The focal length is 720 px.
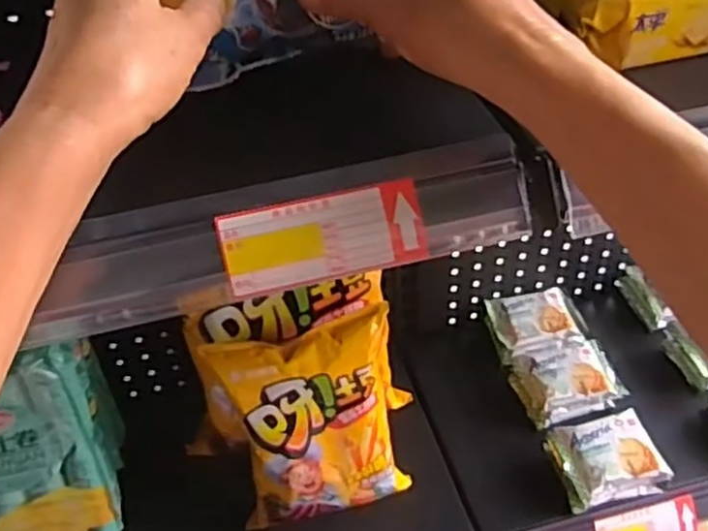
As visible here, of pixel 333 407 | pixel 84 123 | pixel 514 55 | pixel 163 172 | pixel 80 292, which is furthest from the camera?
pixel 333 407

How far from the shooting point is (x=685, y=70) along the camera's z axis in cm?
41.0

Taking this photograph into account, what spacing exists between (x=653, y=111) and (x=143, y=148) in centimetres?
32.7

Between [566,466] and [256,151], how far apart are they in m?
0.38

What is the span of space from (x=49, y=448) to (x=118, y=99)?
15.12 inches

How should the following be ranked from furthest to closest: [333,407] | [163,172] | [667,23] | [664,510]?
[664,510], [333,407], [163,172], [667,23]

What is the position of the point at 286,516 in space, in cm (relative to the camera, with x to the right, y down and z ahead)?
(-5.7, 21.1, 60.1)

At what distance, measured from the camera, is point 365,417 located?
57.9cm

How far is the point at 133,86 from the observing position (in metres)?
0.28

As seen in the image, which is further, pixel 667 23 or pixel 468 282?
pixel 468 282

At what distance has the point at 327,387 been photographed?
22.02 inches

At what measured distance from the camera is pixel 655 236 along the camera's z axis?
285 millimetres

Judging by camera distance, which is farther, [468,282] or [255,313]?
[468,282]

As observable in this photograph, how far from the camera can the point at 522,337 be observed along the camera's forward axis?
2.412ft

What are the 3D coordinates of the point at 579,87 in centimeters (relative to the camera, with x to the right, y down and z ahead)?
(9.0, -7.1, 28.8)

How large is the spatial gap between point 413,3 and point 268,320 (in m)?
0.34

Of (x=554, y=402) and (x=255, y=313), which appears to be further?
(x=554, y=402)

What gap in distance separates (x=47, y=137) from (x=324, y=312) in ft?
1.20

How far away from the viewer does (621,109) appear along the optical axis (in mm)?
280

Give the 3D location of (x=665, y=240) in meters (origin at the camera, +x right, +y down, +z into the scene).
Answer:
(0.122, -0.010, 0.282)

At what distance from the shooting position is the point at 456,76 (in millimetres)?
321

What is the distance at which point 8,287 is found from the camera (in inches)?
10.30

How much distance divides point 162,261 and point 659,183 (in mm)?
227
